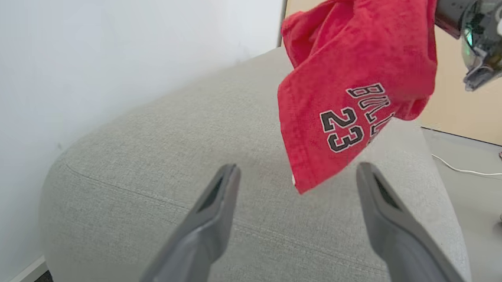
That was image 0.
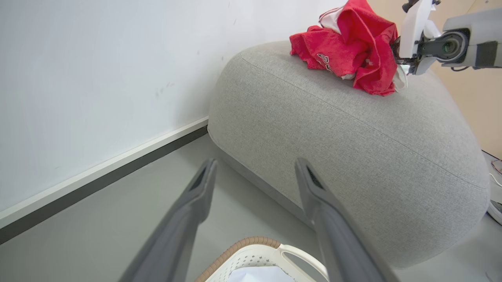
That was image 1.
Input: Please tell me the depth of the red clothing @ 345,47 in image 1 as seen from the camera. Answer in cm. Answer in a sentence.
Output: Measured from the camera, the red clothing @ 345,47 in image 1 is 31.8 cm away.
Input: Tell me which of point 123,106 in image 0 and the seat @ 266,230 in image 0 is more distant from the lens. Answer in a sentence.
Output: Of point 123,106 in image 0 and the seat @ 266,230 in image 0, the one farther from the camera is point 123,106 in image 0.
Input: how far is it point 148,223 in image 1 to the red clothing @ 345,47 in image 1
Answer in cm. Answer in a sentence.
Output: The distance from point 148,223 in image 1 to the red clothing @ 345,47 in image 1 is 53.0 cm.
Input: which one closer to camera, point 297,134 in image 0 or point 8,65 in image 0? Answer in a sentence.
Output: Weighing point 297,134 in image 0 against point 8,65 in image 0 for camera distance, the nearer is point 297,134 in image 0.
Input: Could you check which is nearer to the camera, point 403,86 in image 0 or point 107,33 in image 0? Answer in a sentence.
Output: The nearer to the camera, of point 403,86 in image 0 and point 107,33 in image 0, is point 403,86 in image 0.
